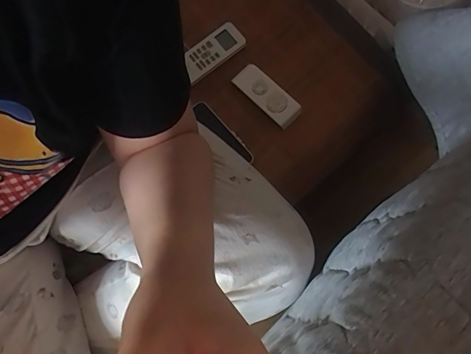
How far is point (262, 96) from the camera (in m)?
0.64
